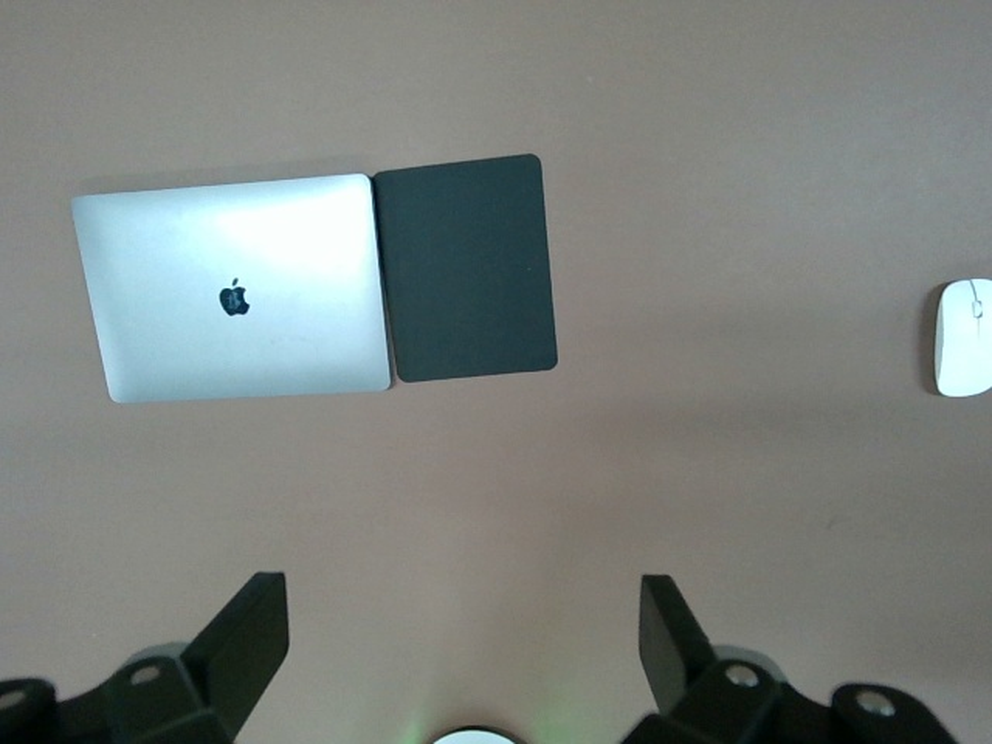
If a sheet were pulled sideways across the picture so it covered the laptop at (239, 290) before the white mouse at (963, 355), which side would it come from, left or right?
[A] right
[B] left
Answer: [B]
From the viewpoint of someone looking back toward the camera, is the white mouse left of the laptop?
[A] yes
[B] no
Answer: [A]
